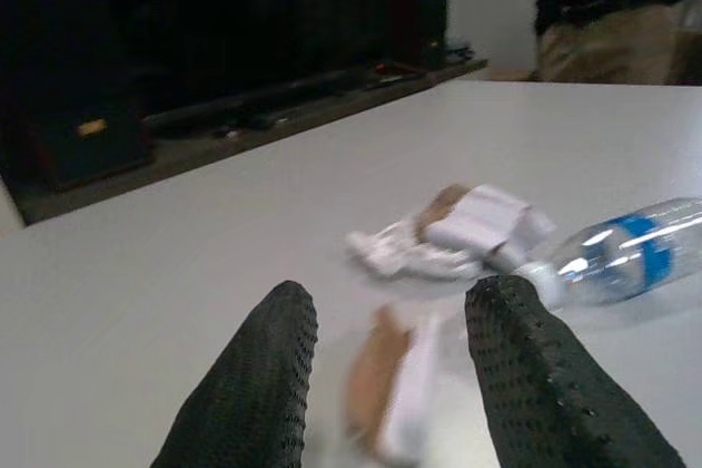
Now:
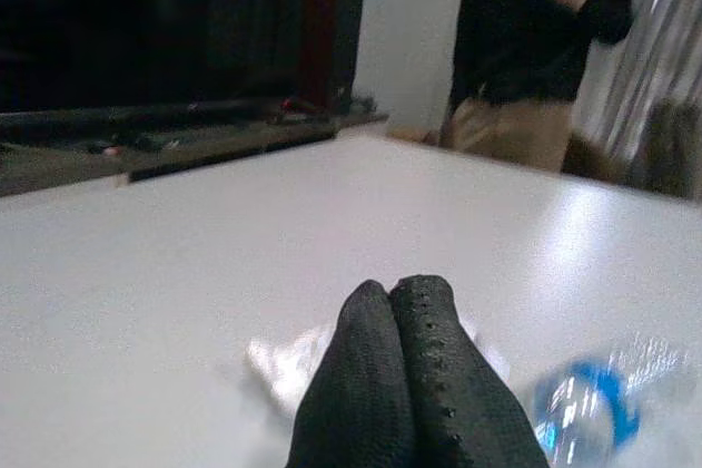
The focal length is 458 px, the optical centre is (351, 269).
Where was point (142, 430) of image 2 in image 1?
hidden
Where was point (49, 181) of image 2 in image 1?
[191, 164]
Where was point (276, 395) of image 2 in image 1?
[369, 262]
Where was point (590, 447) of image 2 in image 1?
[628, 278]
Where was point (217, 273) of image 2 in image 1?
[324, 199]
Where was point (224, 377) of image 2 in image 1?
[333, 259]
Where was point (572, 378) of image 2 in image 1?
[610, 224]
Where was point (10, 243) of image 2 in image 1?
[176, 197]
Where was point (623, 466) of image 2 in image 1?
[665, 294]
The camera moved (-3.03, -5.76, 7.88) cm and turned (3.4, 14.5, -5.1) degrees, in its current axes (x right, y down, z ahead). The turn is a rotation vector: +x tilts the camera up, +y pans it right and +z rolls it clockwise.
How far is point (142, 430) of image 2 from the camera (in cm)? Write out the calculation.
Same point in image 1: hidden, so can't triangulate
Estimated depth ≈ 24.2 cm
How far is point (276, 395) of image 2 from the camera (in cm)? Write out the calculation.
Same point in image 1: (369, 262)
Lens distortion: small
Corrected for the turn = (369, 262) rotated by (-3.4, -14.5, 5.1) degrees = (251, 286)
Shift in y = 286 - 395 = -109 px
Pixels from centre = 286 - 269 = 17 px
Depth = (focal length × move down - pixels from centre × move ahead) / shift = (458 × (-5.76) - 17 × 7.88) / (-109) = (-2638.08 - 133.96) / (-109) = -2772.04 / (-109) = 25.4 cm
